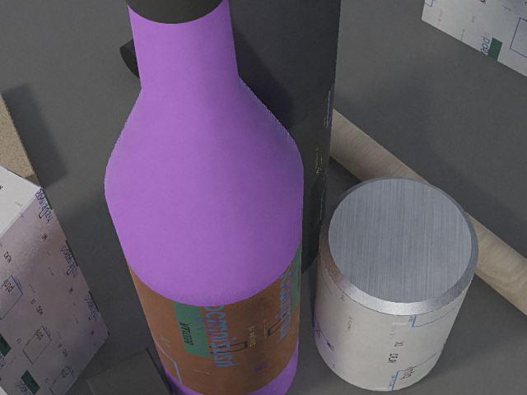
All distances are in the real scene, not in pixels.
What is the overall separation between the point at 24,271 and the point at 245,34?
0.147 m

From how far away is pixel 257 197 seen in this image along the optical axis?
11.59 inches

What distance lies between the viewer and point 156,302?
346mm

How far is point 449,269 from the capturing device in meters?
0.383

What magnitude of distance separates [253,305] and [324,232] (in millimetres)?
69

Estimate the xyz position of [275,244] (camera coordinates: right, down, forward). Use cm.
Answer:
(0.4, 1.8, 31.3)

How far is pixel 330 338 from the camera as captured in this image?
1.438 feet

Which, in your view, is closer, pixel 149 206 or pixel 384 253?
pixel 149 206

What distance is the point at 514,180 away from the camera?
537 millimetres

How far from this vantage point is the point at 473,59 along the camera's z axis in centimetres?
59.1

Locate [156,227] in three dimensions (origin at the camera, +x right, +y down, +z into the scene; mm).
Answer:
(-37, 11, 296)

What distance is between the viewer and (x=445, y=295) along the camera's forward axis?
0.377 meters

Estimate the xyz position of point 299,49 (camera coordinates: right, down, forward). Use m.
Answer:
(0.014, -0.058, 0.331)

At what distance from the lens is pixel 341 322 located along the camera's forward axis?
1.344 ft

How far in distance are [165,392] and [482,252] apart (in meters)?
0.195

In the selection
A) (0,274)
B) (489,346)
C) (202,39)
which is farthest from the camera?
(489,346)

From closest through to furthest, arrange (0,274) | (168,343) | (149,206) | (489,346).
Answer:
(149,206), (0,274), (168,343), (489,346)

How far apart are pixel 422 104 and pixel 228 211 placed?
0.312m

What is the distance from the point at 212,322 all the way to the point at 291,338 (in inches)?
3.03

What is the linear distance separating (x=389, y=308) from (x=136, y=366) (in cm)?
14.3

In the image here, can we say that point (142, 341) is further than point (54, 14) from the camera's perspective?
No

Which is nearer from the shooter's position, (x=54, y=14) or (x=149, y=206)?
(x=149, y=206)

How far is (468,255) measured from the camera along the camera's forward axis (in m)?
0.386
